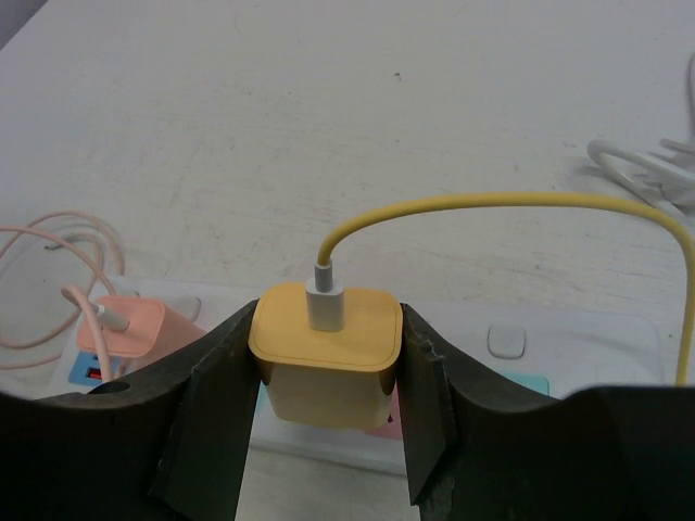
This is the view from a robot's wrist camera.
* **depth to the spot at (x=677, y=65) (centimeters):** 27.5
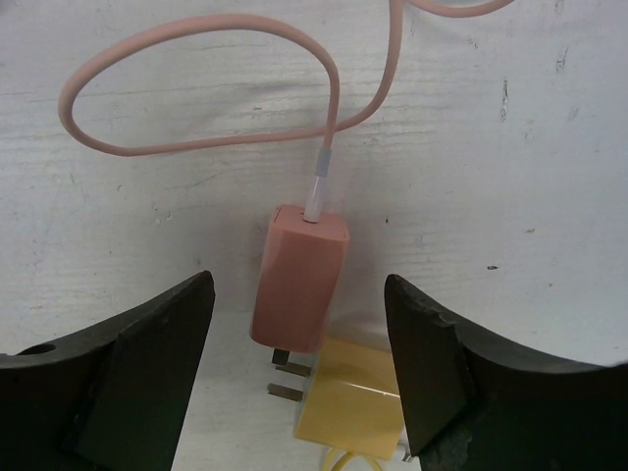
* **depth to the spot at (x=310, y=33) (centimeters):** 14.4
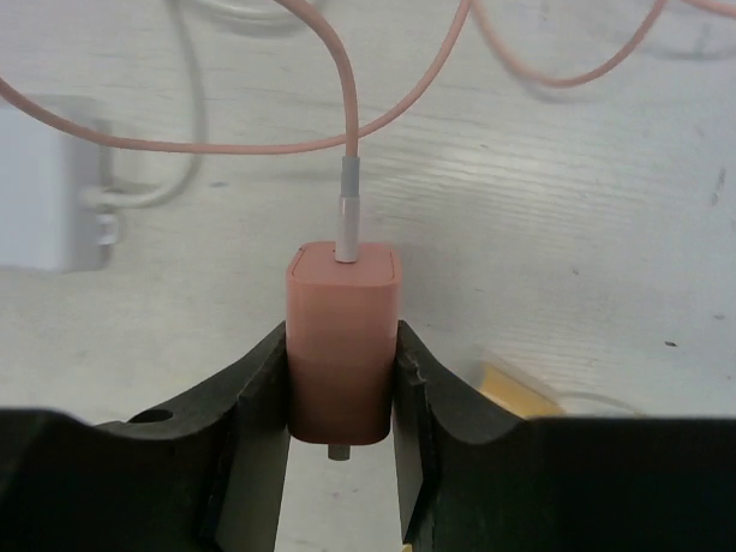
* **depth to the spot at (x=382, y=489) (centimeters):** 24.1
